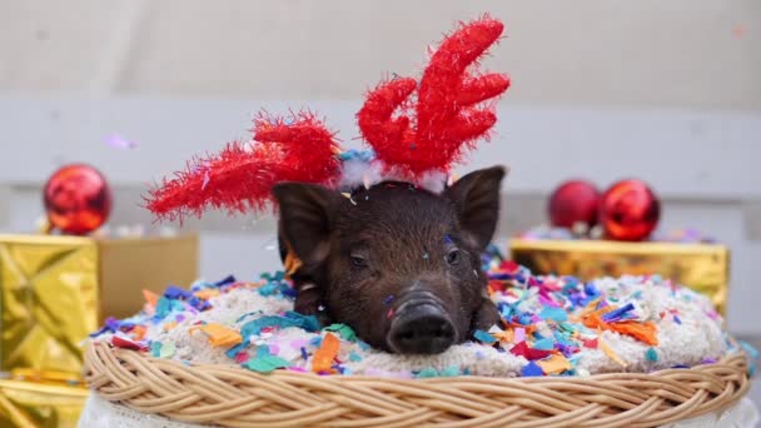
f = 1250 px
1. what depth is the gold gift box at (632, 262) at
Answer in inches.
35.6 inches
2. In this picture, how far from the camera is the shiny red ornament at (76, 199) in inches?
34.5 inches
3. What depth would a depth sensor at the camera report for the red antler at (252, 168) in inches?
25.9 inches
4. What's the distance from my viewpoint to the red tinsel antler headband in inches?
25.5 inches
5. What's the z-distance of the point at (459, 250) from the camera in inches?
25.4 inches
